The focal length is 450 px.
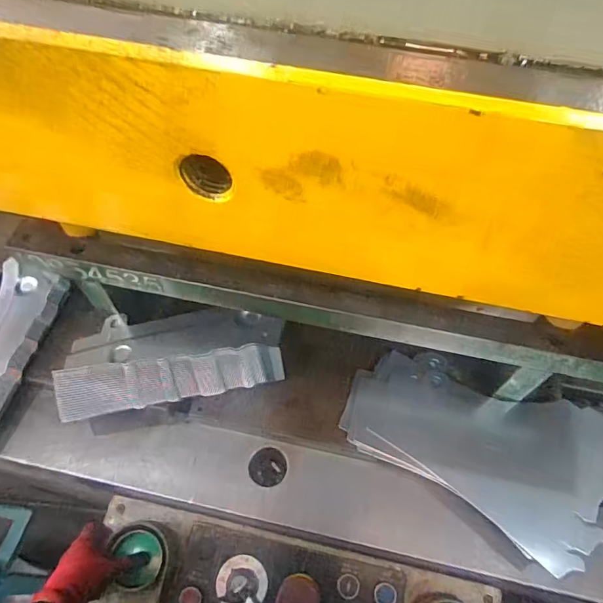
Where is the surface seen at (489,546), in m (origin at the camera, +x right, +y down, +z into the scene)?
(0.239, 0.311, 0.565)

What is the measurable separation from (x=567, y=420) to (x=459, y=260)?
0.544 m

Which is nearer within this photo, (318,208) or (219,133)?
(219,133)

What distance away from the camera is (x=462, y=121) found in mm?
142

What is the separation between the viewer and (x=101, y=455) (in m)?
0.633

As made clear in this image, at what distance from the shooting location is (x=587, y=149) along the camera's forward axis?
0.138 meters

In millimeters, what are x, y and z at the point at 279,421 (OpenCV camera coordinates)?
(-30, 166, 623)

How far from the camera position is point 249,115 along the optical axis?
158mm

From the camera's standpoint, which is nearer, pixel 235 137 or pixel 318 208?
pixel 235 137

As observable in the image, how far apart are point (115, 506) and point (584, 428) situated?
2.175ft

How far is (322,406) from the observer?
24.85 inches

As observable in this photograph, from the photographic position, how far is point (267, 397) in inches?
25.16

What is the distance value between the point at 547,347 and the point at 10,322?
0.763 m

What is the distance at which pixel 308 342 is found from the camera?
26.96 inches

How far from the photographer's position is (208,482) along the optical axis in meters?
0.610

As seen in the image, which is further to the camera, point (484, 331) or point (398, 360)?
point (398, 360)

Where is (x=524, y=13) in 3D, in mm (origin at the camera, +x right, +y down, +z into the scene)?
(66, -86, 137)

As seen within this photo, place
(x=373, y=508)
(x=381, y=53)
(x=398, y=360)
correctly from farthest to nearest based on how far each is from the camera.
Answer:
(x=398, y=360), (x=373, y=508), (x=381, y=53)

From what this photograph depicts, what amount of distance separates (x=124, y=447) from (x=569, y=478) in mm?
597

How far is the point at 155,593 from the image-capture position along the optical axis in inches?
22.96

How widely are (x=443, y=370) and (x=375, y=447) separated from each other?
152 mm

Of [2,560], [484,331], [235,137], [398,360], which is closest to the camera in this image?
[235,137]

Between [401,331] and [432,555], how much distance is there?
0.295 meters
